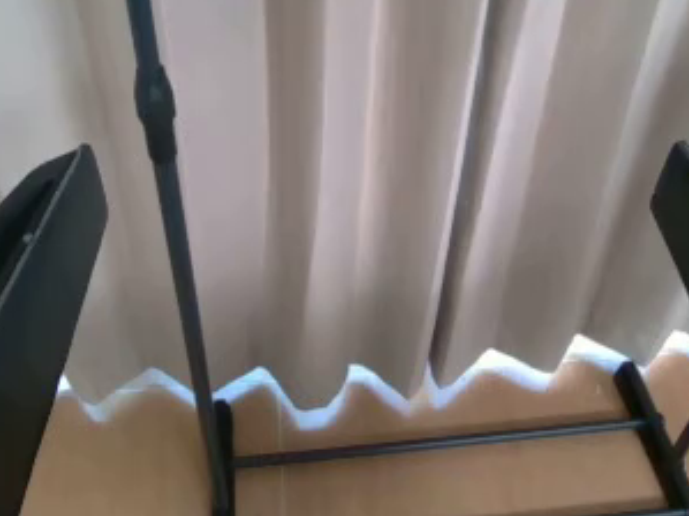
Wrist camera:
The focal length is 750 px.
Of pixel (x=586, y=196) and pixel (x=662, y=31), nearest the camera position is pixel (x=662, y=31).
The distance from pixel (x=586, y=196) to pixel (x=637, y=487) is 0.6 meters.
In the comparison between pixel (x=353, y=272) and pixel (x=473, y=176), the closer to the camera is pixel (x=473, y=176).
